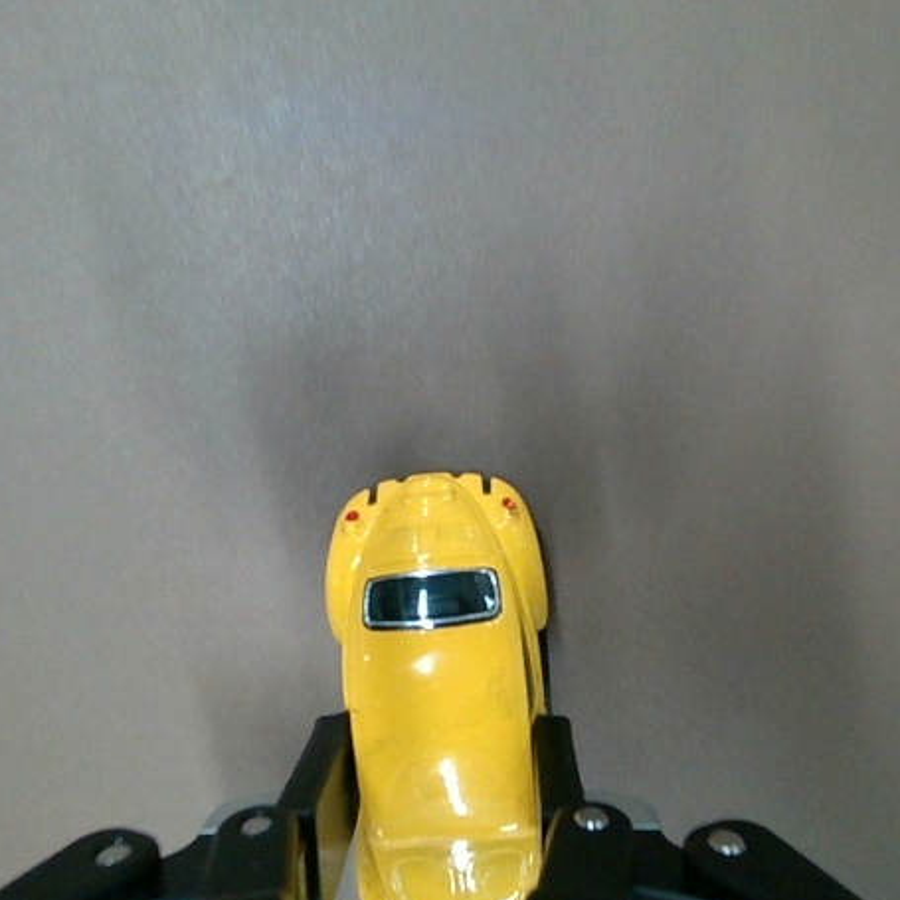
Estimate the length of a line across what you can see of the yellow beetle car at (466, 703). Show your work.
Physical span ≈ 4.0 cm
Endpoints: (347, 707), (545, 702)
Span in the image = √((545 - 347)² + (707 - 702)²) = 198 px
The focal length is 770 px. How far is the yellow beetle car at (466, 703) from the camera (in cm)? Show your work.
Distance from the camera = focal length · physical span / span in the image = 770 · 4.0 / 198 = 15.6 cm
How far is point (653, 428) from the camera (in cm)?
17.5
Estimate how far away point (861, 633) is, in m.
0.185
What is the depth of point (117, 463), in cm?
17.1
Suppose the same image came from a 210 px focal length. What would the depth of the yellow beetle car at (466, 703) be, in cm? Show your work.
Distance from the camera = focal length · physical span / span in the image = 210 · 4.0 / 198 = 4.2 cm
